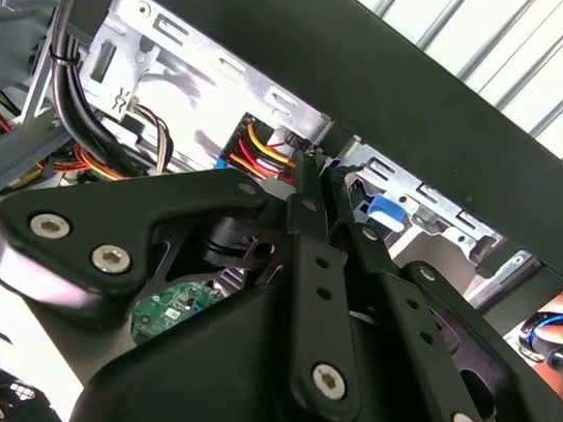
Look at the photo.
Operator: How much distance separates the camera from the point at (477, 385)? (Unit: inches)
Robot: 4.0 inches
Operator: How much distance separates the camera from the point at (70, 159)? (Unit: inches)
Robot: 12.0 inches
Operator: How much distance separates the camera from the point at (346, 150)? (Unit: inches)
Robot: 6.2 inches
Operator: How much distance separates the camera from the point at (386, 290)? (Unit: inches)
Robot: 3.8 inches
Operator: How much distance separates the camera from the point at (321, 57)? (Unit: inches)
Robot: 5.4 inches
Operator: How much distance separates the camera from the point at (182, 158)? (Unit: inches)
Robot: 13.6 inches
